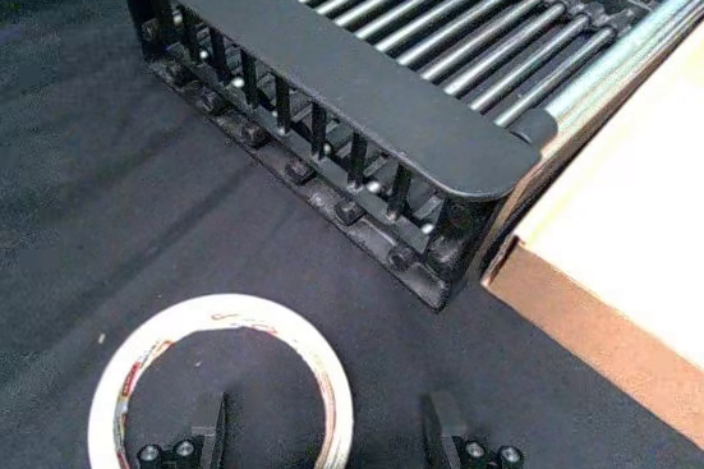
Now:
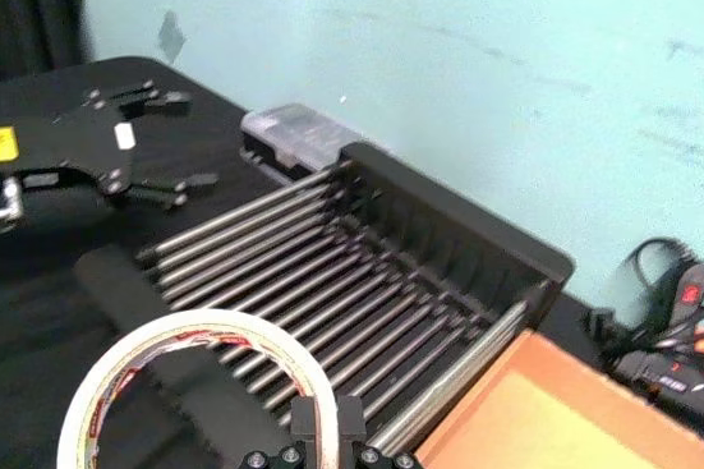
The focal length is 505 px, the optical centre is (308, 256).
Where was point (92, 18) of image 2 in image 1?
out of view
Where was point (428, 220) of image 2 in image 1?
out of view
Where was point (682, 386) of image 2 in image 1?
out of view
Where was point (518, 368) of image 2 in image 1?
[688, 76]
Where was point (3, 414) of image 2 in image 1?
[27, 156]
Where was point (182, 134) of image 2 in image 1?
out of view
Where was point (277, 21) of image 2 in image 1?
out of view
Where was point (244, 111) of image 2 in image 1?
out of view
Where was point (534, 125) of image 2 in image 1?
out of view
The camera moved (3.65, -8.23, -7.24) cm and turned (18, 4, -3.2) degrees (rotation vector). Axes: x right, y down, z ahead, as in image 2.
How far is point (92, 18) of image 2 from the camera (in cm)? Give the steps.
Match in image 1: out of view, so can't triangulate
Estimated depth ≈ 94.7 cm
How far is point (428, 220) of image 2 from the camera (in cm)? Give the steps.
Match in image 1: out of view, so can't triangulate
Estimated depth ≈ 40.6 cm
